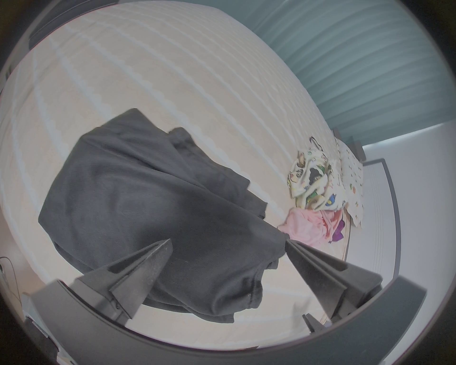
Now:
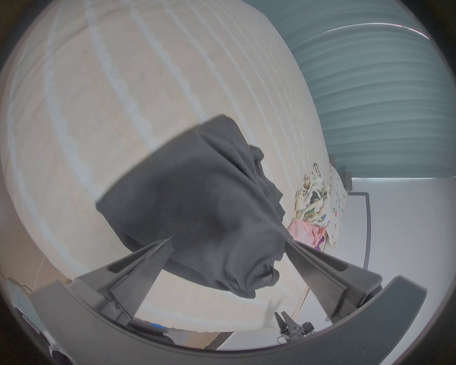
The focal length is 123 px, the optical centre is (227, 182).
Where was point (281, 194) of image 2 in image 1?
[248, 181]
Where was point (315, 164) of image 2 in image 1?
[311, 138]
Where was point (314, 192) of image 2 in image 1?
[313, 169]
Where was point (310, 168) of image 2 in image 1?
[304, 144]
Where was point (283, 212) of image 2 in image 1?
[264, 204]
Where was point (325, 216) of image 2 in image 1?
[334, 197]
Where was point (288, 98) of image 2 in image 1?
[250, 72]
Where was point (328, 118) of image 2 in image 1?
[318, 90]
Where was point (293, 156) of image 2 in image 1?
[272, 132]
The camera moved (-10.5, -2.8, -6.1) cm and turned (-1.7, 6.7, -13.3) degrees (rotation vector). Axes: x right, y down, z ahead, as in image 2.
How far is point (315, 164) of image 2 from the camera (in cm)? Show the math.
Same point in image 1: (311, 138)
Lens distortion: too large to triangulate
Depth by eye ~ 56.2 cm
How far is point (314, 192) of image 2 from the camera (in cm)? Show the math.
Same point in image 1: (313, 169)
Lens distortion: too large to triangulate
Depth by eye ~ 37.1 cm
